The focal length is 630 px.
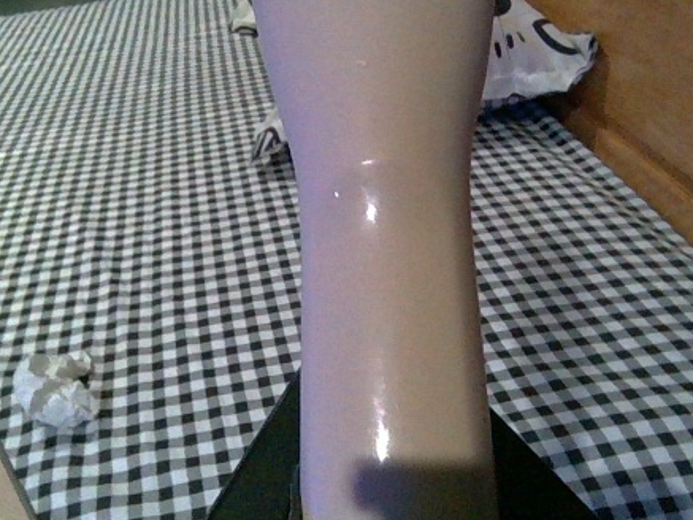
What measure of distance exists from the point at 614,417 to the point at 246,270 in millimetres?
348

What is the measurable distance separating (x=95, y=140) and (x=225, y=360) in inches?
19.36

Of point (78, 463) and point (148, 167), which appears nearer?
point (78, 463)

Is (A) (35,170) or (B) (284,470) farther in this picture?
(A) (35,170)

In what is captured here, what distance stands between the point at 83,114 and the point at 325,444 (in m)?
0.980

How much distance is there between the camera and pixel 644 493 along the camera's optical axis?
41.2 centimetres

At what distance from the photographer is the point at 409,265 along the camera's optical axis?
7.7 cm

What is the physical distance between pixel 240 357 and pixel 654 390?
32.0cm

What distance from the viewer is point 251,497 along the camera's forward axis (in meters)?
0.071

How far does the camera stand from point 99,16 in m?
1.321

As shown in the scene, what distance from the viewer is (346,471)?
71mm

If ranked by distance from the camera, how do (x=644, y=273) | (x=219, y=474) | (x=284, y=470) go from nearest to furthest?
(x=284, y=470), (x=219, y=474), (x=644, y=273)

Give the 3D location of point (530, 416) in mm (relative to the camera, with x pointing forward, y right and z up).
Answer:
(460, 132, -112)

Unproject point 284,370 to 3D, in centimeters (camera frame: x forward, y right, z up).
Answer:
(51.7, -5.1, -9.0)

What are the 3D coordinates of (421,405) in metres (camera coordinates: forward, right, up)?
(0.072, 0.008, -0.016)

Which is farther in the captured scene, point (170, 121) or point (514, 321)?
point (170, 121)

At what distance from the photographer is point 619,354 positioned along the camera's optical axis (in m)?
0.501

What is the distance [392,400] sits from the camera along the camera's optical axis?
0.236 feet

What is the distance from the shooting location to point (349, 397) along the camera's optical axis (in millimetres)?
73

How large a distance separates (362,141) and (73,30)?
4.525 feet

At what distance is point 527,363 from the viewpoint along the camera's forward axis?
1.639 feet

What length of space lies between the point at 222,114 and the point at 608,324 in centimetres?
60.2

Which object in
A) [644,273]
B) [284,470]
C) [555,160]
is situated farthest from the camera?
[555,160]
